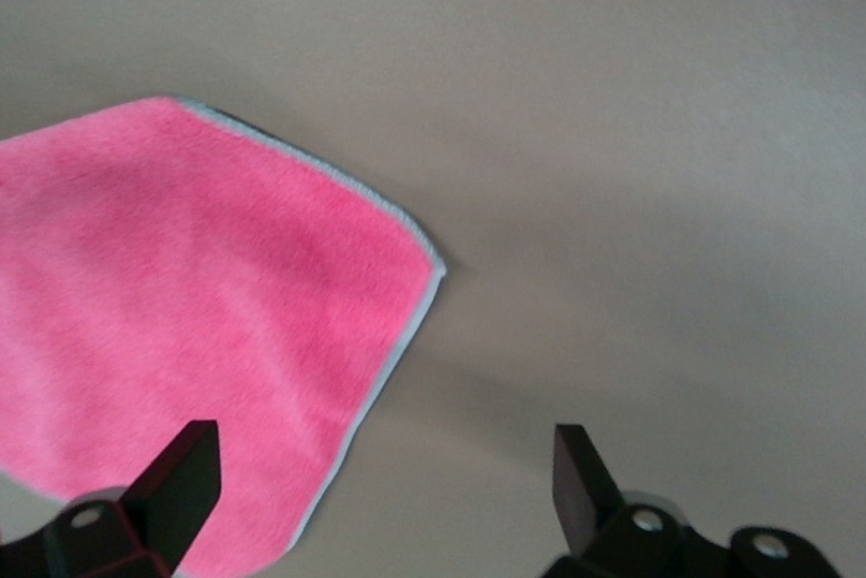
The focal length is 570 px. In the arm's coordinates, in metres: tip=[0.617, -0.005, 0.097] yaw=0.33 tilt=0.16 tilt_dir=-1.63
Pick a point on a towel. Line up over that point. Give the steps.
Towel: at (167, 269)
Where the gripper would land: (416, 306)
Offset right in the picture ≈ -0.115 m
Offset up in the picture ≈ 0.017 m
Picture right, in the arm's axes = (cos(yaw), sin(yaw)) = (cos(0.33), sin(0.33)) = (0.946, 0.324)
Picture up, in the arm's axes = (-sin(yaw), cos(yaw)) = (-0.324, 0.946)
Move = offset right * picture right + offset up * picture up = -0.115 * (0.946, 0.324) + 0.017 * (-0.324, 0.946) = (-0.114, -0.021) m
Goal = tip + move = (0.617, -0.005) + (-0.114, -0.021) = (0.503, -0.026) m
Distance to move = sqrt((-0.114)^2 + (-0.021)^2) = 0.116 m
Lined up to begin with (within 0.02 m)? 0.116 >= 0.02, so no
